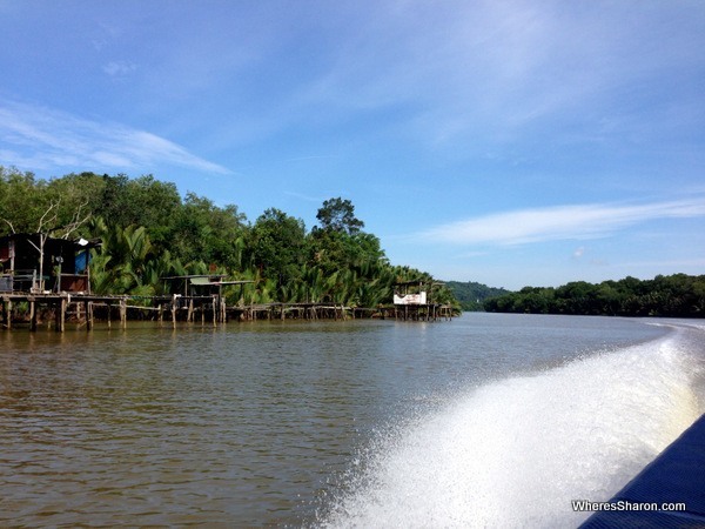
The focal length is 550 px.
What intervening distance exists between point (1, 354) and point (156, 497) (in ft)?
41.1

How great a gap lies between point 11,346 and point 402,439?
1494 cm

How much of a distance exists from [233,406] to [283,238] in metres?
34.5

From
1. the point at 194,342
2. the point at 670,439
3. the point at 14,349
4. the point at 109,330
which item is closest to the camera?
the point at 670,439

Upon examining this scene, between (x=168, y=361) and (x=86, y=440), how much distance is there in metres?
7.78

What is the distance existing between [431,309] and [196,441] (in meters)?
56.0

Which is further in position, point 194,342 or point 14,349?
point 194,342

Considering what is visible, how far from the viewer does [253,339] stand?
22625 millimetres

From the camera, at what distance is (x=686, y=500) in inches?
103

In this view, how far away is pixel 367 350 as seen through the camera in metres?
18.6

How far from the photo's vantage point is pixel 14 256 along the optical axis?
78.1ft

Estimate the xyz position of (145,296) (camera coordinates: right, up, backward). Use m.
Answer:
(-10.37, -1.62, -27.55)

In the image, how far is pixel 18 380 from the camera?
1065 centimetres

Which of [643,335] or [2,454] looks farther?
[643,335]

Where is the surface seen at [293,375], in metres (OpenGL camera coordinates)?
(-1.31, -2.46, -12.19)

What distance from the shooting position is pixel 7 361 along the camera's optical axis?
1336 cm

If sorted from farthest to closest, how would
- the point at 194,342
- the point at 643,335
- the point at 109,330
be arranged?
the point at 643,335, the point at 109,330, the point at 194,342

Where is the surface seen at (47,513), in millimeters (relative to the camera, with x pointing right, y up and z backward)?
(-2477, -2019, -4477)

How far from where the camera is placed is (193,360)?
1459 centimetres

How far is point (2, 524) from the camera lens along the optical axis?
4.24m

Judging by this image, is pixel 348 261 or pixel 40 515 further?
pixel 348 261

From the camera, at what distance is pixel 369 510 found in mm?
4645

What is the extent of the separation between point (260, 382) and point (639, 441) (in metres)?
6.96
